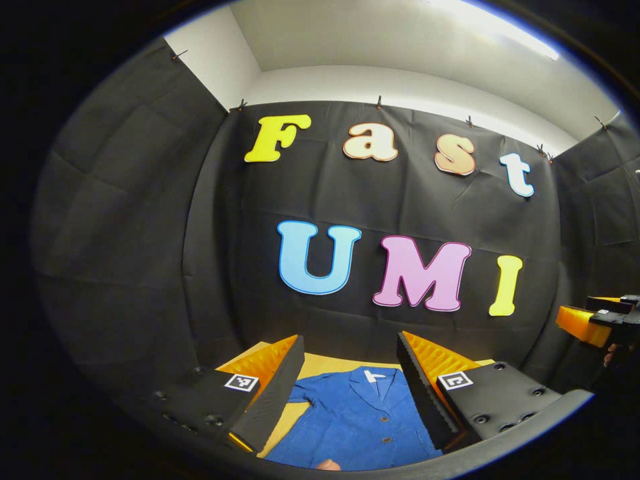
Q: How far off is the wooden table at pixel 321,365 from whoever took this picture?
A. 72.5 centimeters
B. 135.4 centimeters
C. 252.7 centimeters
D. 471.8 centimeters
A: A
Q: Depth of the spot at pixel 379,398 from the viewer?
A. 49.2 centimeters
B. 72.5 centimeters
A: A
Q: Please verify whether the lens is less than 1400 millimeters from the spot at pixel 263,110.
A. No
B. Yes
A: B
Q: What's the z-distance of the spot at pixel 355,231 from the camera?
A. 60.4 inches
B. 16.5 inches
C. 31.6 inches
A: C
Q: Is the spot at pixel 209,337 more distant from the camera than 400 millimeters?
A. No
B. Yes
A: B
